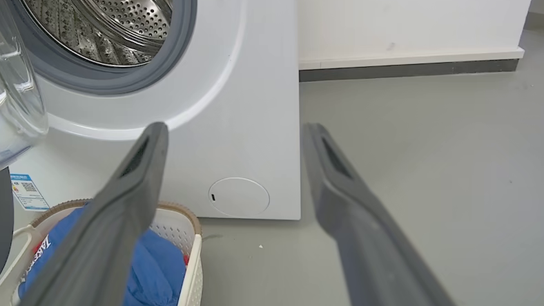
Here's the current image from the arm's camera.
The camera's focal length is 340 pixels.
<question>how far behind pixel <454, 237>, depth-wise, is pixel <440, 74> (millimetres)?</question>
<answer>439</answer>
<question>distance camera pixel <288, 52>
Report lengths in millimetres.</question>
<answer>451</answer>
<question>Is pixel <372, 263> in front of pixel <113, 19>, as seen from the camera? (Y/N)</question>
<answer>Y</answer>
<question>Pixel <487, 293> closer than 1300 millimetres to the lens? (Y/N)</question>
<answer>Y</answer>
